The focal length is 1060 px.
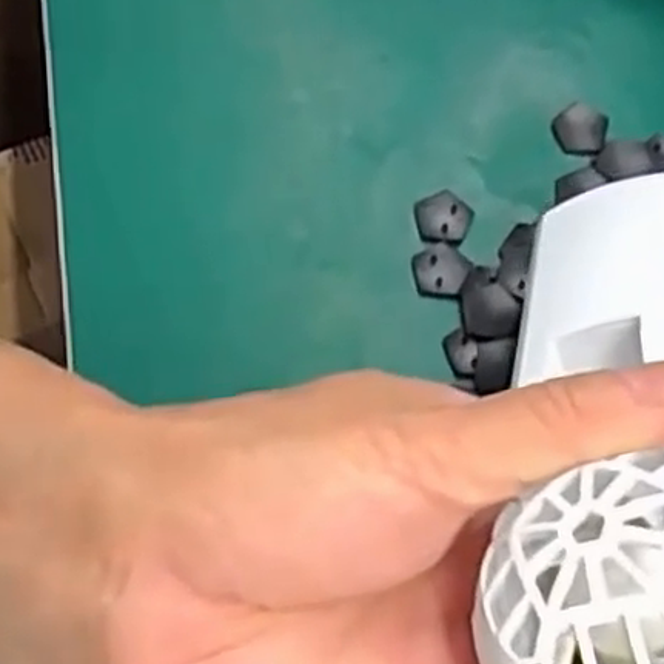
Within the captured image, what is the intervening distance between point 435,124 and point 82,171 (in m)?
0.12

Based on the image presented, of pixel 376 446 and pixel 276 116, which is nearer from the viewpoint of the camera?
pixel 376 446

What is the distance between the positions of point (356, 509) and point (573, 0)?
0.28 metres

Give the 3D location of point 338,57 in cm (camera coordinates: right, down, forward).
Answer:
(0.2, -9.8, 37.8)

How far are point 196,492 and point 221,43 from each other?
0.769 ft

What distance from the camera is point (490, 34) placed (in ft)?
1.26

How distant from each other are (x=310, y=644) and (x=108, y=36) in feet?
0.86

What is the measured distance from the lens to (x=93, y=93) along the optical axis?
14.89 inches

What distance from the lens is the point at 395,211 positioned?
0.35m

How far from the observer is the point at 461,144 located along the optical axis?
0.36 meters

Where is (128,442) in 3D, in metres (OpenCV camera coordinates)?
(-0.036, 0.020, 0.194)

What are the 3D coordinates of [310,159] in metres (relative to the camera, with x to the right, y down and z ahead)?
(-0.007, -0.059, 0.360)

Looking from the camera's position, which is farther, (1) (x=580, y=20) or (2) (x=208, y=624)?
(1) (x=580, y=20)

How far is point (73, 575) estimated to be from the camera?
0.633 feet

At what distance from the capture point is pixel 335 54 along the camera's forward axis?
0.38 meters

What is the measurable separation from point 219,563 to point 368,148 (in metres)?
0.21

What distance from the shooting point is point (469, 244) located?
34.8cm

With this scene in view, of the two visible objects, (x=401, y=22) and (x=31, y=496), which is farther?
(x=401, y=22)

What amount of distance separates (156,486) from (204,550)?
14 mm

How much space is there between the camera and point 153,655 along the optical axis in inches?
7.47

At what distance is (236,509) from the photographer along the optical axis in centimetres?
18.4
